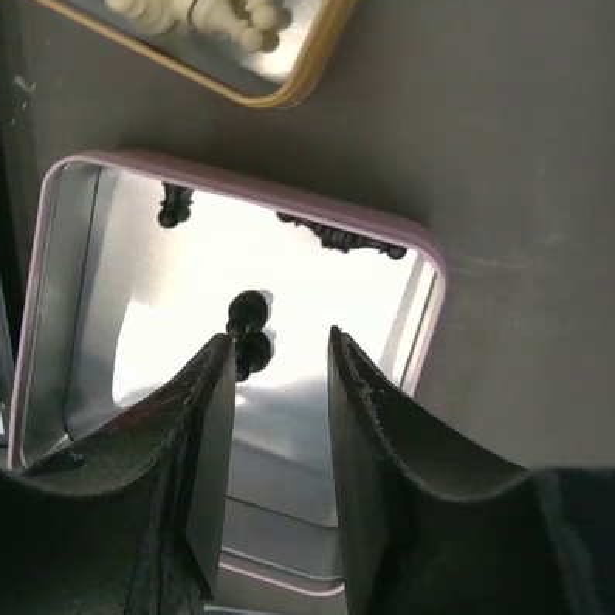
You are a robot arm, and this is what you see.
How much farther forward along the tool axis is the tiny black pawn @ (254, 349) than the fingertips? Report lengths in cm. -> The remaining forward travel before the fingers are even with the tiny black pawn @ (254, 349) is 8.4 centimeters.
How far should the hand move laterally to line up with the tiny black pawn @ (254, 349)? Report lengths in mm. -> In the left-right direction, the tiny black pawn @ (254, 349) is displaced from the claw by 18 millimeters left.
